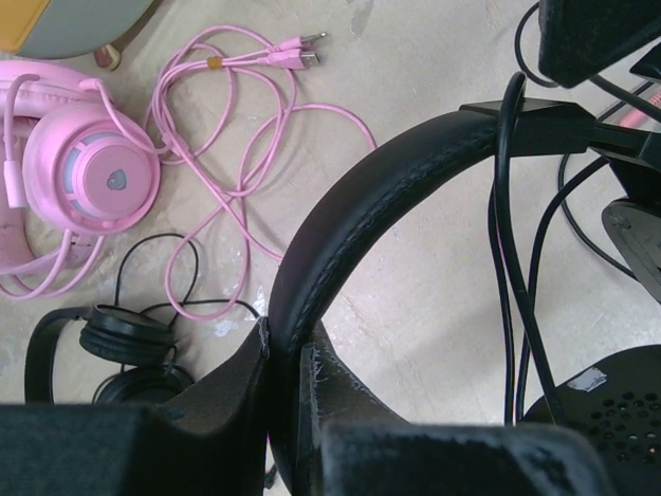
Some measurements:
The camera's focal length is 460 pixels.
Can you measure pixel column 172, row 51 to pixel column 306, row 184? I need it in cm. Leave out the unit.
18.3

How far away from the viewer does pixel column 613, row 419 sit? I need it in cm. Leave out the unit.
17.4

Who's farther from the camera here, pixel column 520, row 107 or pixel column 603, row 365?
pixel column 603, row 365

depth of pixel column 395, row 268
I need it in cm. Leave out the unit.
34.3

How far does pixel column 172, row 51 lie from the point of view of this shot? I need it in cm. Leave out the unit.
40.9

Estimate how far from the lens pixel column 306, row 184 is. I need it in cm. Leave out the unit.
36.6

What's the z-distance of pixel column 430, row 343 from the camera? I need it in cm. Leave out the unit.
33.3

